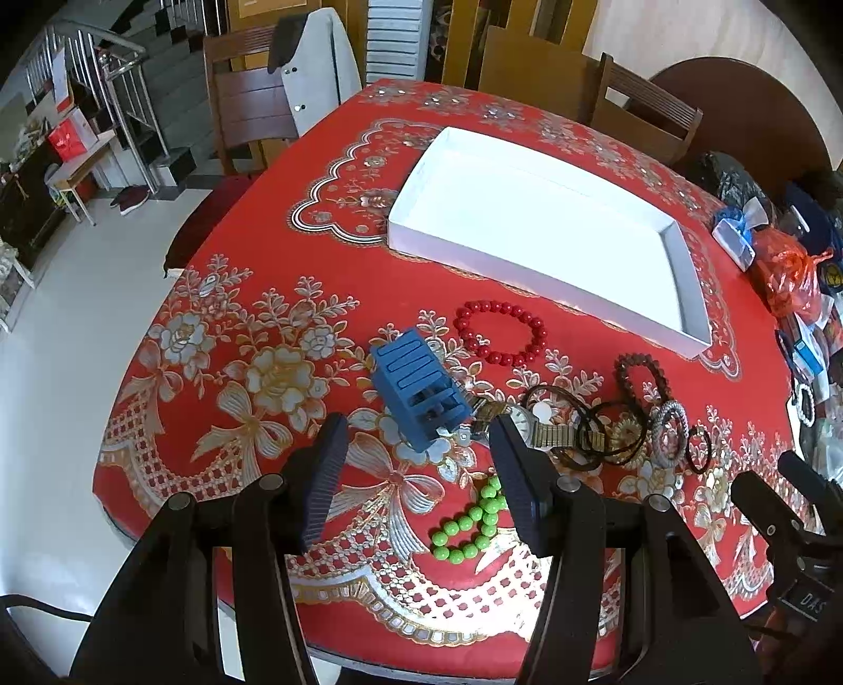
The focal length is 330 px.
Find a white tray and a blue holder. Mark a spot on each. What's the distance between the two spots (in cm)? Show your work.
White tray: at (507, 212), depth ≈ 31.1 cm
Blue holder: at (422, 398), depth ≈ 17.2 cm
Gap across the image ≈ 19.0 cm
Depth gap = 31.1 − 17.2 = 13.9 cm
Distance = √(gap across the image² + depth gap²) = √(19.0² + 13.9²) = 23.5 cm
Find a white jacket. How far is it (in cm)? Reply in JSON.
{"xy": [320, 77], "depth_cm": 60.9}
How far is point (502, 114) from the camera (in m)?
0.46
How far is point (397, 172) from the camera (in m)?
0.33
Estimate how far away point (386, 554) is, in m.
0.17
